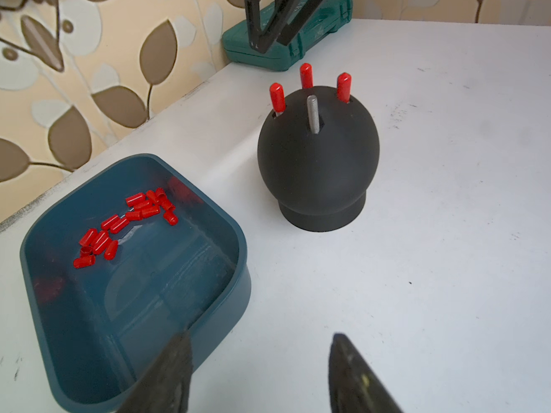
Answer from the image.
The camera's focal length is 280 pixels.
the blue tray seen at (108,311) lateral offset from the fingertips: Left by 0.158 m
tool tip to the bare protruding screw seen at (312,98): 0.176 m
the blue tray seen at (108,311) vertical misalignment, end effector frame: Down by 0.150 m
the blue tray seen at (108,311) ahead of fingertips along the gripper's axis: 0.144 m
